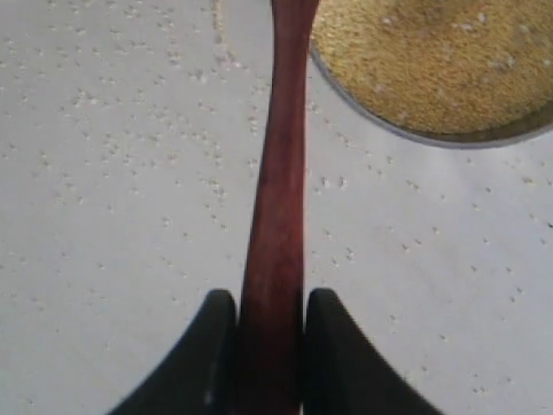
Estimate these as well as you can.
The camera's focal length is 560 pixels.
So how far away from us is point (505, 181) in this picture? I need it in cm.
Approximately 28.6 cm.
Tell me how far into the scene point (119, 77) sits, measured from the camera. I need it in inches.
Approximately 11.4 in.
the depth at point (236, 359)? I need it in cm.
Approximately 10.3 cm.
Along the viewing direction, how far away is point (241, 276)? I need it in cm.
Approximately 29.9 cm.
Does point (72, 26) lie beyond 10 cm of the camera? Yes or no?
Yes.
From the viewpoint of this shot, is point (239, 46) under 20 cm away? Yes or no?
No.
